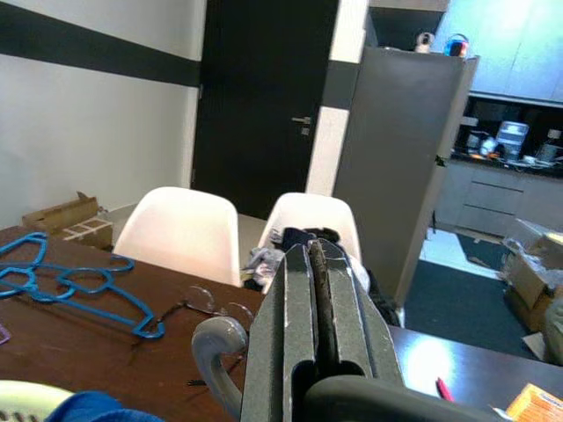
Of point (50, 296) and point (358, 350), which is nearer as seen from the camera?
point (358, 350)

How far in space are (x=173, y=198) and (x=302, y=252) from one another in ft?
2.63

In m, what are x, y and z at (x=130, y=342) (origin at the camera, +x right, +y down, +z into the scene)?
(-0.201, 0.174, 0.472)

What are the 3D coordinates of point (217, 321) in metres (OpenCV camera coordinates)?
(-0.016, 0.026, 0.086)

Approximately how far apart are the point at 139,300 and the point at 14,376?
7.33 inches

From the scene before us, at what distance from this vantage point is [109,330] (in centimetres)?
48.6

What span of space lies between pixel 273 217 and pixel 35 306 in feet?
2.41

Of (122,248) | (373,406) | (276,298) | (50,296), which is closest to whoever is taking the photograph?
(373,406)

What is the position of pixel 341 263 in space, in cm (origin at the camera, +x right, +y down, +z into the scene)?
(1.5, 1.3, 9.1)

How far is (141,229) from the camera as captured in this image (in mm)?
830

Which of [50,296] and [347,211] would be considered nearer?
[50,296]

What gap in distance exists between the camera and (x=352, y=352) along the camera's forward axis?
0.07 metres

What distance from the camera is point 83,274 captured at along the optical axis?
60.7 cm

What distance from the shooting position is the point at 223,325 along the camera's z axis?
3.28 inches

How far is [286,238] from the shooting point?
3.387 feet

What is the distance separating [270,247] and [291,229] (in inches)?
4.96

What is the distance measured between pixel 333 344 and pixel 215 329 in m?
0.03

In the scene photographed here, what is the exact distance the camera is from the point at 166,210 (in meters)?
0.84

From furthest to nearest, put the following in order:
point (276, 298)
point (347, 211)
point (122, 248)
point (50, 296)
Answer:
point (347, 211), point (122, 248), point (50, 296), point (276, 298)

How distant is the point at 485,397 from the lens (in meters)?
0.48

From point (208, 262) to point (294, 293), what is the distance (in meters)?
0.76

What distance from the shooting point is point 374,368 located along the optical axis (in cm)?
6.8

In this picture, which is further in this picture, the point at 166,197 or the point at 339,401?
the point at 166,197
